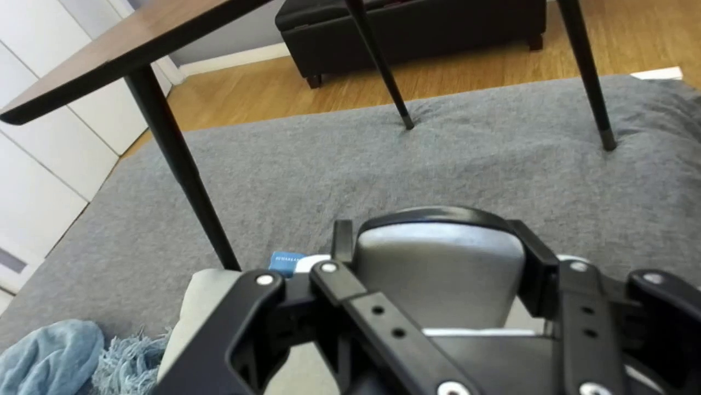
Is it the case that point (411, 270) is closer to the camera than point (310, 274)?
No.

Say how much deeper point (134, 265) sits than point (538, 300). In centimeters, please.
88.2 centimetres.

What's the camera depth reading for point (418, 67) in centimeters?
209.1 centimetres.

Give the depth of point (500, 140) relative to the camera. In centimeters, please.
84.7 centimetres.

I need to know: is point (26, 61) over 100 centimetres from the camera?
Yes.

